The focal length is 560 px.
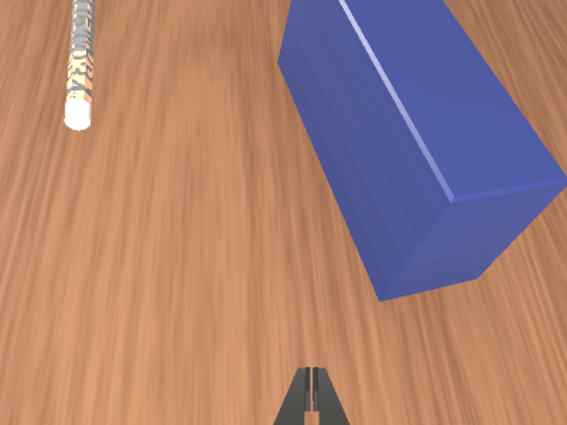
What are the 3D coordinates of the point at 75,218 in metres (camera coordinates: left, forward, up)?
(0.083, 0.229, -0.002)

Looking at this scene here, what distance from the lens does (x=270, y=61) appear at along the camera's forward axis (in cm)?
30.4

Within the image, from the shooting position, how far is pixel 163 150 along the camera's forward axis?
25.6 cm

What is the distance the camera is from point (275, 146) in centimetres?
27.0

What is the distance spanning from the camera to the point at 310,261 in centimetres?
23.6

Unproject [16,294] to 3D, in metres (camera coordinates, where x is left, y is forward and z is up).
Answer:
(0.096, 0.207, -0.029)

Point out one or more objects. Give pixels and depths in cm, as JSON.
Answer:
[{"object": "pencil", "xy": [81, 57], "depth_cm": 26.6}, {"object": "block", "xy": [407, 119], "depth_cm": 18.9}]

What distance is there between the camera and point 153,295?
21.6cm

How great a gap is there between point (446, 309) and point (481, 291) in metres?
0.021

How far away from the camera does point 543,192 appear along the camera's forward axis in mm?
188

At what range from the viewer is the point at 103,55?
0.929 feet

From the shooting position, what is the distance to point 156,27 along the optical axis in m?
0.302
